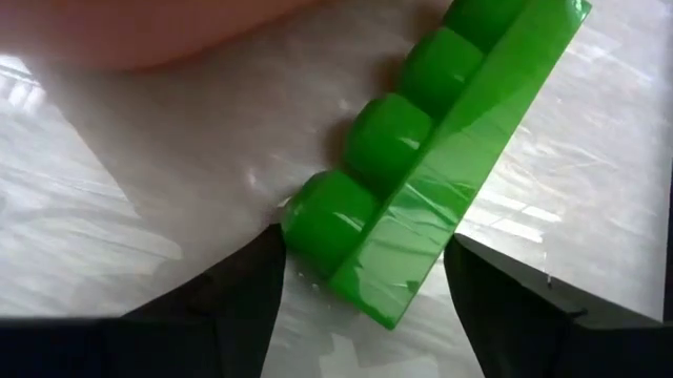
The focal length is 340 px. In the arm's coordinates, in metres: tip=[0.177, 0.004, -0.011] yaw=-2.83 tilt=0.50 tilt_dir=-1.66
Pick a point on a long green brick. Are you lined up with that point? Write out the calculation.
Long green brick: at (430, 158)
Going straight down, the gripper lands at: (370, 247)
Gap right in the image ≈ 0.011 m
Gap up in the image ≈ 0.026 m
Image right, in the arm's axes = (cos(yaw), sin(yaw)) = (cos(-2.83), sin(-2.83)) = (-0.952, -0.307)
Image up, in the arm's axes = (-sin(yaw), cos(yaw)) = (0.307, -0.952)
Move = gap right * image right + gap up * image up = 0.011 * (-0.952, -0.307) + 0.026 * (0.307, -0.952) = (-0.002, -0.028) m
Goal = tip + move = (0.177, 0.004) + (-0.002, -0.028) = (0.175, -0.024) m
Length of the move = sqrt((-0.002)^2 + (-0.028)^2) = 0.028 m
Lined up (within 0.02 m)? 0.028 >= 0.02, so no
